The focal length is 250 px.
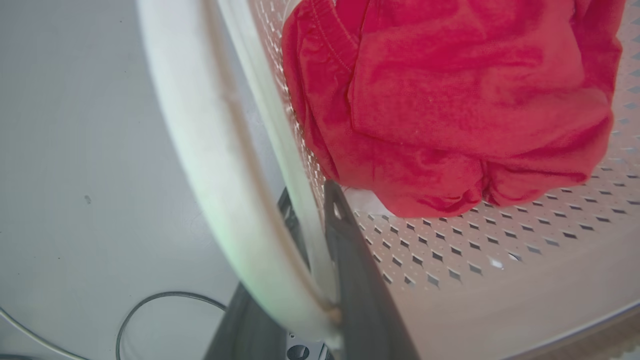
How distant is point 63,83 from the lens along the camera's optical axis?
0.33 meters

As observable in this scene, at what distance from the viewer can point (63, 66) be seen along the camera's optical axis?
323mm

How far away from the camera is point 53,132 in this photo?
0.34 meters

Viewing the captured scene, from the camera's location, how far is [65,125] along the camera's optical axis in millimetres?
334

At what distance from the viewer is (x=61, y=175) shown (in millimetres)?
343

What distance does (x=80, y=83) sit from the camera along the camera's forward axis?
1.062ft

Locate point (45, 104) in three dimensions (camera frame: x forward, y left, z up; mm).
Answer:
(330, 392, 97)

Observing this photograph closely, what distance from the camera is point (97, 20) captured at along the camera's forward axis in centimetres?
31.3

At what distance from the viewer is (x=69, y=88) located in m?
0.33

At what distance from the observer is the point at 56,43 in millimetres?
317
